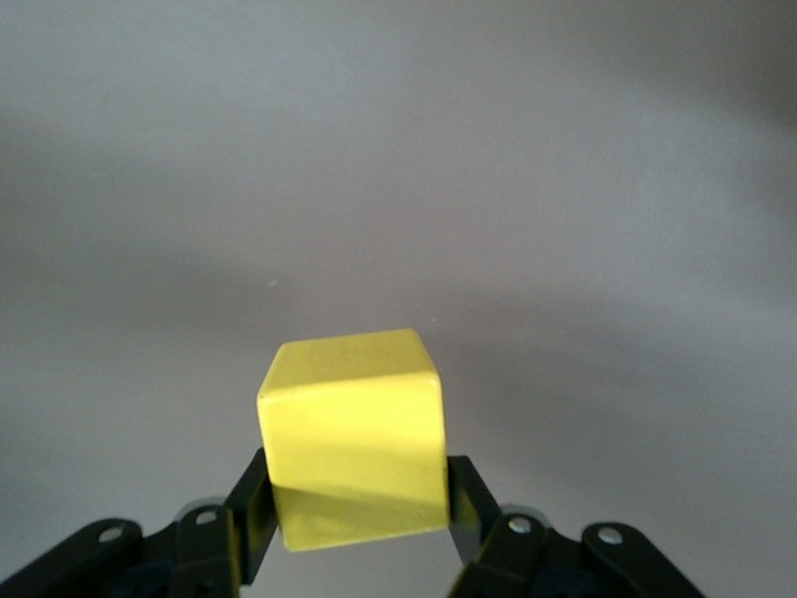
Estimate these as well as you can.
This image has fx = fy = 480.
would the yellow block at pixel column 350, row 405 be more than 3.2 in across No.
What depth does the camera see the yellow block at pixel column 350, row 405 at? Around 12.7 cm.
